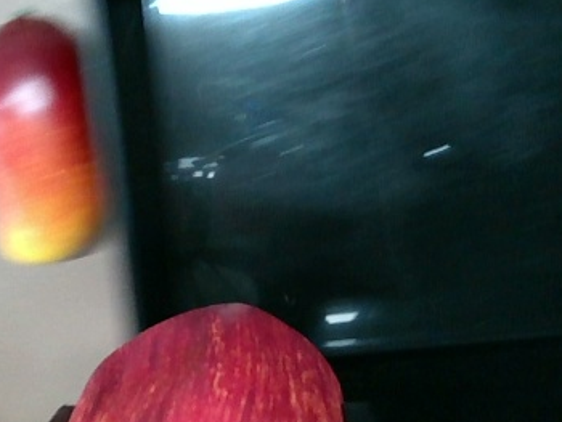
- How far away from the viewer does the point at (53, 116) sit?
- 277 mm
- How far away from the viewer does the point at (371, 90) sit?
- 332 mm
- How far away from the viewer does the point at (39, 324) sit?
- 351 mm
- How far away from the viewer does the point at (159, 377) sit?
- 126 mm
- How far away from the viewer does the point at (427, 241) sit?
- 350 mm
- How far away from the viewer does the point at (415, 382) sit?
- 337 mm
